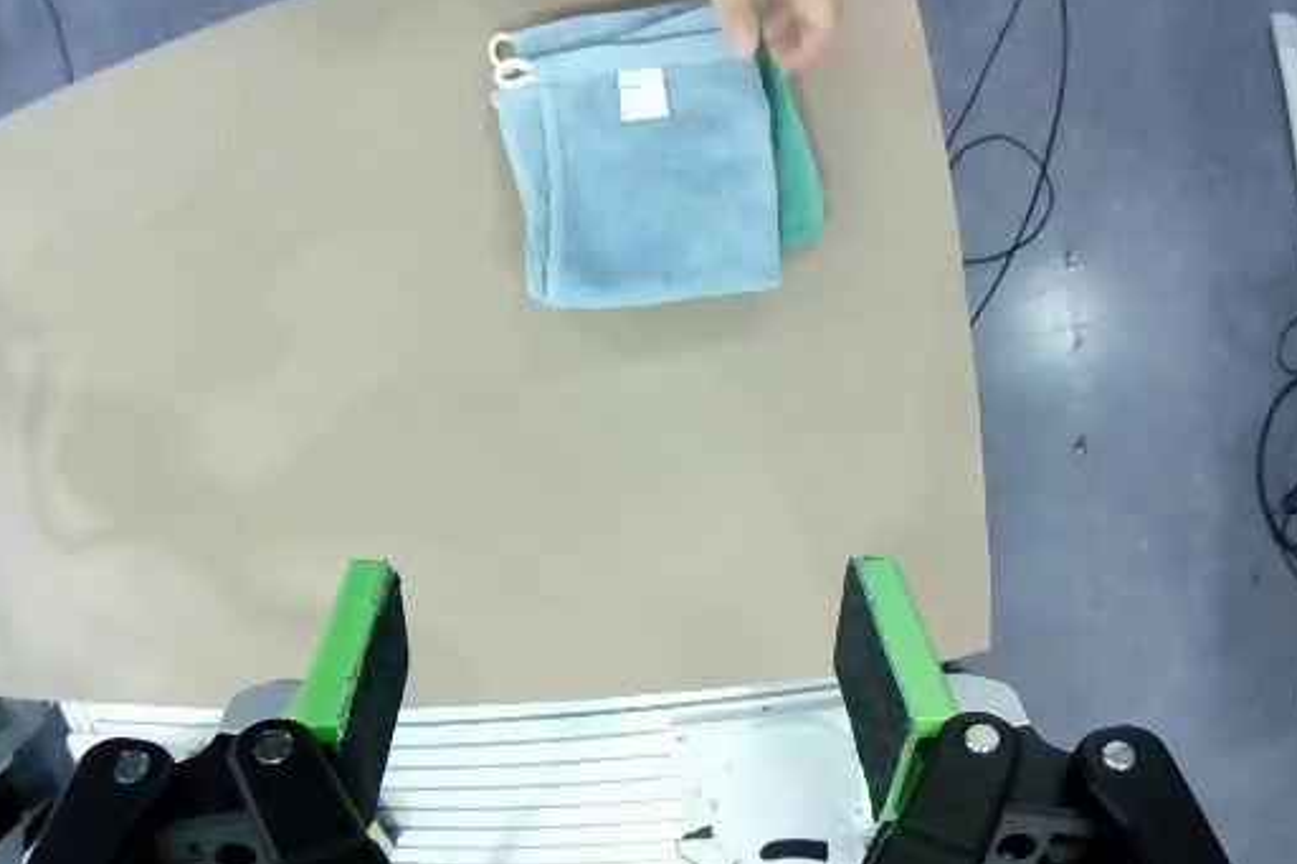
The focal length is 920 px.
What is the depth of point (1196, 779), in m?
1.570
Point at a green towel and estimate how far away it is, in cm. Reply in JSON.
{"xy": [791, 148], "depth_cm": 58.3}
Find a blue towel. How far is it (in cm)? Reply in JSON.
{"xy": [634, 117], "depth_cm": 59.9}
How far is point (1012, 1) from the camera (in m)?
1.341
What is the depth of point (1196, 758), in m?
1.561
